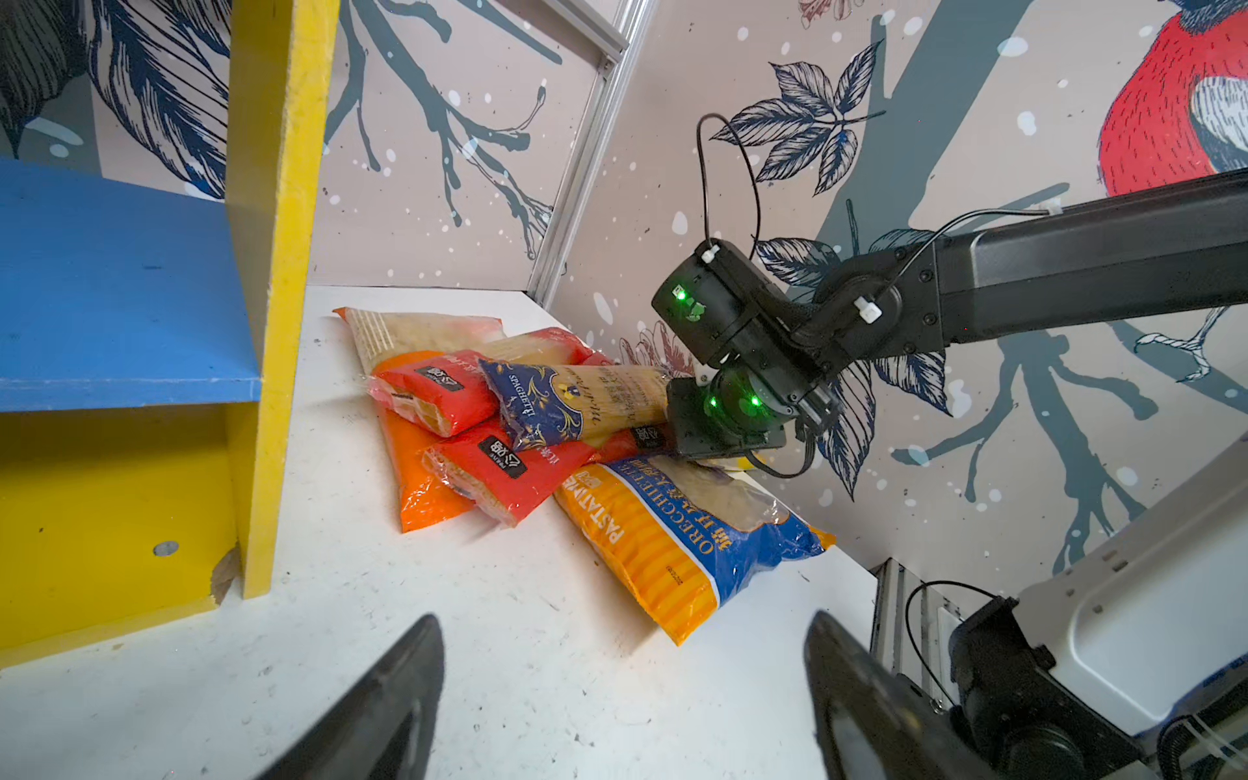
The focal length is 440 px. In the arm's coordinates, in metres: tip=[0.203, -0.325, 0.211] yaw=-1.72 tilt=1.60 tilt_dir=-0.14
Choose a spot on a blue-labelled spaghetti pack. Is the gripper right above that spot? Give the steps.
Blue-labelled spaghetti pack: pixel (574, 405)
Spot straight below the gripper: below the image
Offset right in the image: about 0.006 m
Offset up in the image: about 0.293 m
Image right, in the arm's axes = (cos(yaw), sin(yaw)) = (cos(-1.72), sin(-1.72)) = (-0.149, -0.989)
Image up, in the arm's axes = (-sin(yaw), cos(yaw)) = (0.989, -0.149)
Move = offset right * image right + offset up * image up = 0.006 * (-0.149, -0.989) + 0.293 * (0.989, -0.149) = (0.289, -0.050) m
Target = tip + move = (0.203, -0.325) + (0.289, -0.050) = (0.492, -0.375) m
Length of the move = sqrt(0.289^2 + (-0.050)^2) = 0.293 m
Lined up (within 0.02 m)? 0.293 >= 0.02, so no
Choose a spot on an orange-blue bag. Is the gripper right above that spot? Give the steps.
Orange-blue bag: pixel (689, 533)
Spot straight below the gripper: below the image
Offset right in the image: about 0.128 m
Offset up in the image: about 0.219 m
Image right, in the arm's axes = (cos(yaw), sin(yaw)) = (cos(-1.72), sin(-1.72)) = (-0.149, -0.989)
Image up, in the arm's axes = (-sin(yaw), cos(yaw)) = (0.989, -0.149)
Move = offset right * image right + offset up * image up = 0.128 * (-0.149, -0.989) + 0.219 * (0.989, -0.149) = (0.198, -0.159) m
Target = tip + move = (0.203, -0.325) + (0.198, -0.159) = (0.401, -0.484) m
Length of the move = sqrt(0.198^2 + (-0.159)^2) = 0.254 m
Lined up (within 0.02 m)? 0.254 >= 0.02, so no
